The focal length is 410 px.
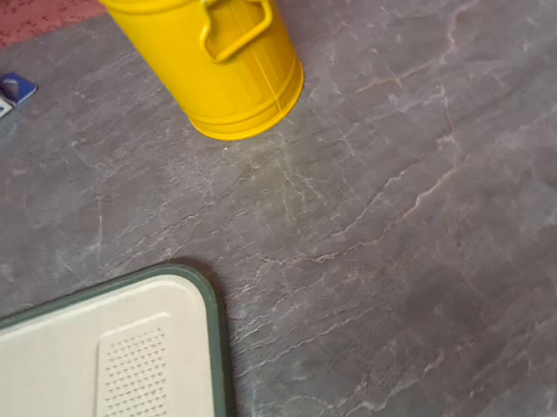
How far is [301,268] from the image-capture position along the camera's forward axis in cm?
25.1

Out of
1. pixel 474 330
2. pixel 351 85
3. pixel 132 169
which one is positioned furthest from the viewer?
pixel 132 169

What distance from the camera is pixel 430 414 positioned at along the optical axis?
0.184 meters

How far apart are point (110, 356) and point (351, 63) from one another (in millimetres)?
242

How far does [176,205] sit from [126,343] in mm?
91

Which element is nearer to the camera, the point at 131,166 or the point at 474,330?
the point at 474,330

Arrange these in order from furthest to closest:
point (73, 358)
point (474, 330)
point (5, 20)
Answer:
point (5, 20)
point (73, 358)
point (474, 330)

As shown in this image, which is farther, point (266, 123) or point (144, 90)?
point (144, 90)

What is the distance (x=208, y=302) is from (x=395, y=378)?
0.378 ft

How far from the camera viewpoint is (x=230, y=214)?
0.958 feet

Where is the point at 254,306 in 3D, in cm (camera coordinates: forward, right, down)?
(25.2, -1.2, 5.5)

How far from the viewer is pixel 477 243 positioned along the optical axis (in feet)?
0.700

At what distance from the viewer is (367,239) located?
243 millimetres

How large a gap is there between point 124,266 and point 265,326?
0.113 metres

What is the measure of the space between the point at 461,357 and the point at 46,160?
0.349 metres

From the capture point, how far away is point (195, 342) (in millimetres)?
246

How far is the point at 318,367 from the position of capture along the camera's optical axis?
0.219m

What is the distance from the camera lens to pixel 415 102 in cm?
27.6

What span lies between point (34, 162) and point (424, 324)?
336 millimetres

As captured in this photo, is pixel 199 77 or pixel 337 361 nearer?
pixel 337 361

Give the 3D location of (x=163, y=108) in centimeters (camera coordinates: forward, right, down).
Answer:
(36.8, -8.4, -7.3)

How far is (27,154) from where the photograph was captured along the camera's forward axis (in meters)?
0.402

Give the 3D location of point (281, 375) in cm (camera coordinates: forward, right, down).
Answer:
(22.5, 0.3, 8.5)
